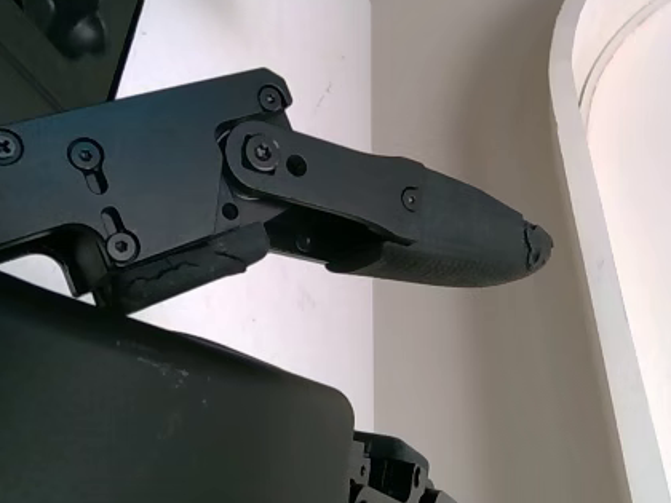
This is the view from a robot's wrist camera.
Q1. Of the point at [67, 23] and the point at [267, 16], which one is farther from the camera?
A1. point at [267, 16]

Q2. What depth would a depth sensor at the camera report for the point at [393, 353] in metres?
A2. 0.756

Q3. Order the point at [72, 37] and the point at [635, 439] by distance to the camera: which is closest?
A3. point at [72, 37]

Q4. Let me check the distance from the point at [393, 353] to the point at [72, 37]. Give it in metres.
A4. 0.589

